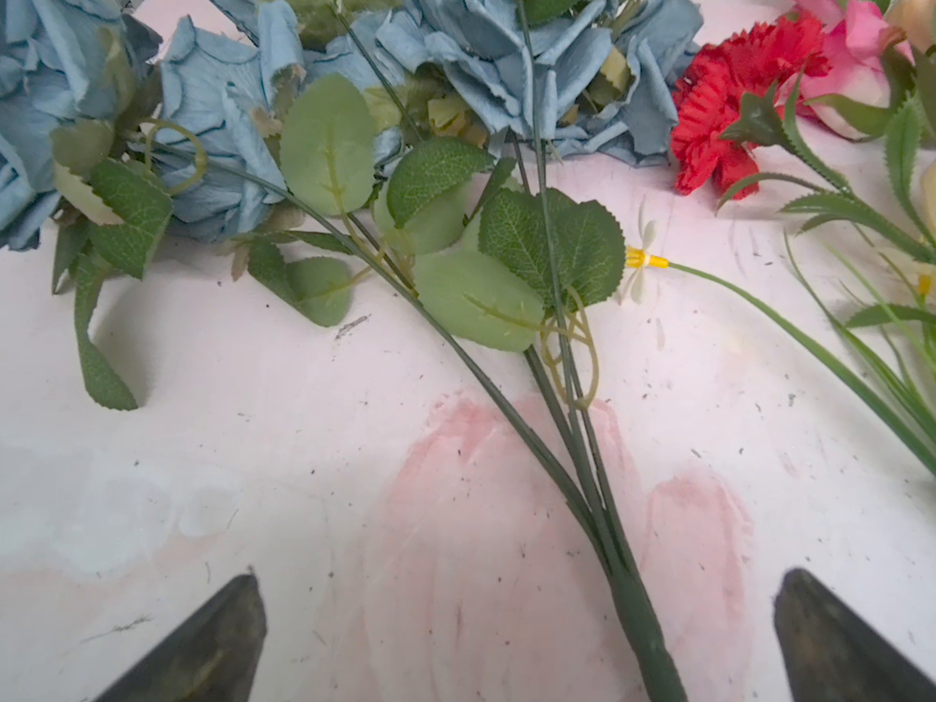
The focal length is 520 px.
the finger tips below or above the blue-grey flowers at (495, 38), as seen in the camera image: below
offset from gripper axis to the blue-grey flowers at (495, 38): left 9mm and up 83mm
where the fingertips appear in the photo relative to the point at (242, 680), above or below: above
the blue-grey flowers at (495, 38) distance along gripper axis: 157mm
